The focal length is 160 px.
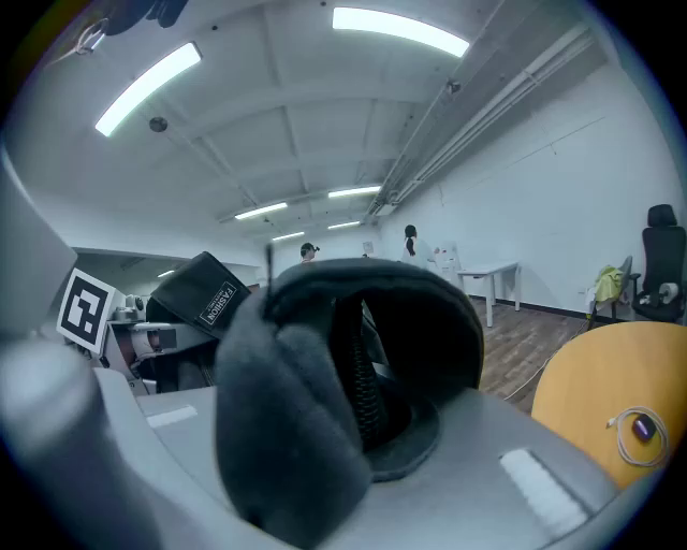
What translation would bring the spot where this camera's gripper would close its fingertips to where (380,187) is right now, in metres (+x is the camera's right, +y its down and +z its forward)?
(0.894, -2.128, 3.356)

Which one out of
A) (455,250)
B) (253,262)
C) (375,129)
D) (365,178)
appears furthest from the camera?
(253,262)

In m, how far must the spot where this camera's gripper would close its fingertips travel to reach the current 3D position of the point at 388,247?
6.638

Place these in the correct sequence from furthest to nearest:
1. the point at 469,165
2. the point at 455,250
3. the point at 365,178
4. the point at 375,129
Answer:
the point at 365,178
the point at 455,250
the point at 375,129
the point at 469,165

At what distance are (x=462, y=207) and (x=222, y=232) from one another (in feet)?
20.776

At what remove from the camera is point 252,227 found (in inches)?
210.54

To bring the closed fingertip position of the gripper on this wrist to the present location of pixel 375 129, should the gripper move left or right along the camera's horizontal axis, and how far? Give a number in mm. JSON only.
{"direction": "right", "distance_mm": 658}

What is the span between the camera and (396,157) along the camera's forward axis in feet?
10.819

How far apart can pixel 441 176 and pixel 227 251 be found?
20.434 feet

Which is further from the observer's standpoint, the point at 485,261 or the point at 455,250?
the point at 455,250

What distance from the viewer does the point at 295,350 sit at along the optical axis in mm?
74

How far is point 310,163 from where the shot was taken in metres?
3.101

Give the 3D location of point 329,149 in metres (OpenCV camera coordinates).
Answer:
(-0.287, -2.675, 2.919)

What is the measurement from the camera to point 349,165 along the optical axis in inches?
139.63

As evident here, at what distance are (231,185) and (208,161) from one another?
0.832 metres

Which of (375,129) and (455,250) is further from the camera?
(455,250)

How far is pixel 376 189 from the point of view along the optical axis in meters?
3.498

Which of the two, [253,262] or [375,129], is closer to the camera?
[375,129]

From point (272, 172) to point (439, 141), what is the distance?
3.605 m

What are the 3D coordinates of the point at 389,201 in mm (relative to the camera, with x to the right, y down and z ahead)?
(1424, -2290, 4605)

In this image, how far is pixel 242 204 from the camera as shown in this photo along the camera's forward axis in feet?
12.754

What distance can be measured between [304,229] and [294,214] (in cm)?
87.1

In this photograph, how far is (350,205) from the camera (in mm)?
5649

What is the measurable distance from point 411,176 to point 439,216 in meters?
1.333

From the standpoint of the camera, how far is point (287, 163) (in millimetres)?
2970

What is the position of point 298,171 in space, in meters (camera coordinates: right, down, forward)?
(-1.019, -2.452, 3.341)
